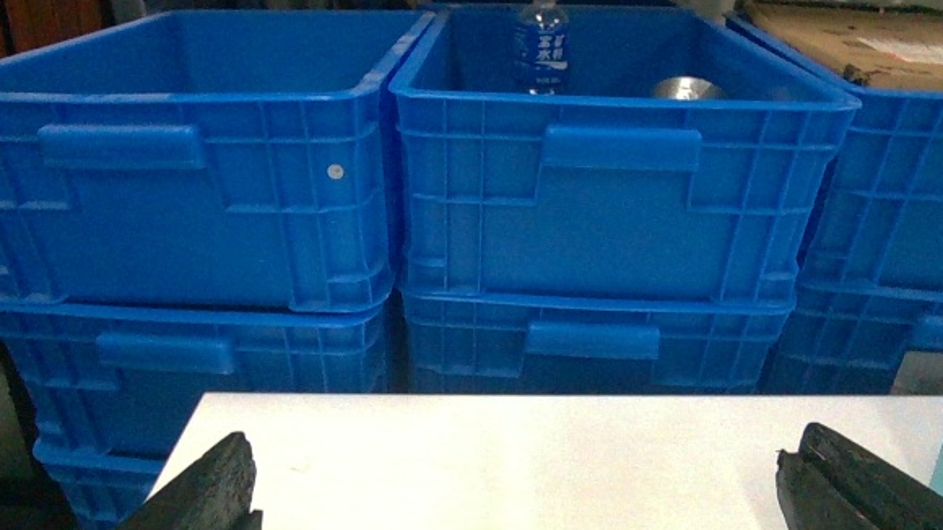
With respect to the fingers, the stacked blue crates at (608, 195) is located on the right.
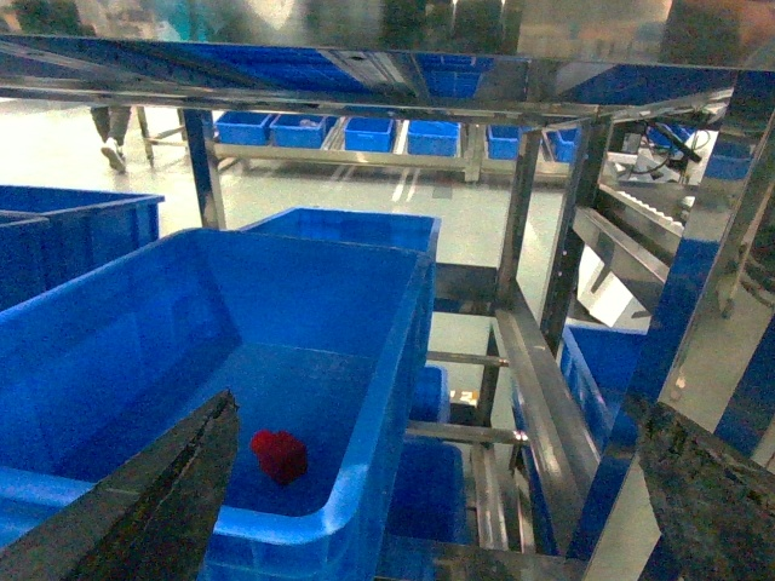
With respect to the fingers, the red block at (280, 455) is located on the left.
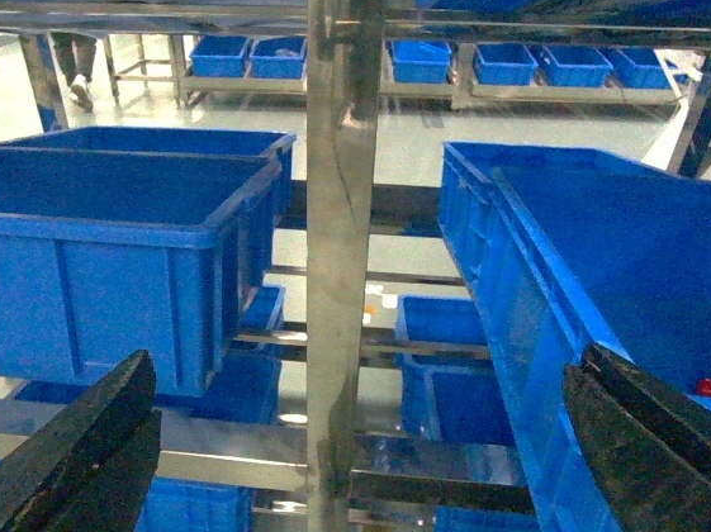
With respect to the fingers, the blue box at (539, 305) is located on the right.
